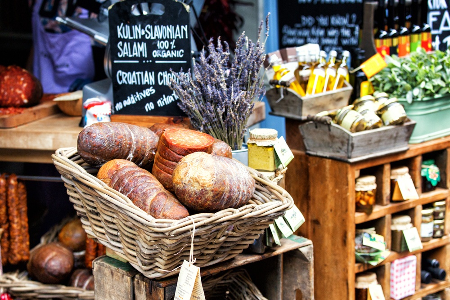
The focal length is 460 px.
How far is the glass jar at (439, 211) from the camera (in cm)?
224.2
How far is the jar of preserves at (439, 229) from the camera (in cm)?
224.6
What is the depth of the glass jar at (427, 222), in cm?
218.4
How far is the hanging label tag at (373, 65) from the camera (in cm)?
214.8
